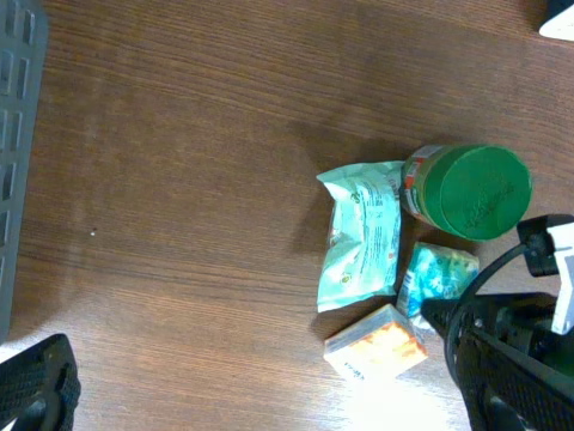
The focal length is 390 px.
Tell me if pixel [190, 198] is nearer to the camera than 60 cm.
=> Yep.
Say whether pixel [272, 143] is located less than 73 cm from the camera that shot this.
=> Yep.
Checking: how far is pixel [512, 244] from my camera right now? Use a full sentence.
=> Looking through the camera, pixel [512, 244] is about 37.2 cm away.
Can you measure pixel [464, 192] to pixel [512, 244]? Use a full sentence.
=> Pixel [512, 244] lies at a distance from pixel [464, 192] of about 14.2 cm.
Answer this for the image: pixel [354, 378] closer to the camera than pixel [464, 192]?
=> Nope.
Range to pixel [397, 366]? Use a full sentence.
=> The camera sees pixel [397, 366] at a depth of 35.8 cm.
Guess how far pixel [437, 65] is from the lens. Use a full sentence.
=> The camera's distance to pixel [437, 65] comes out to 33.7 cm.
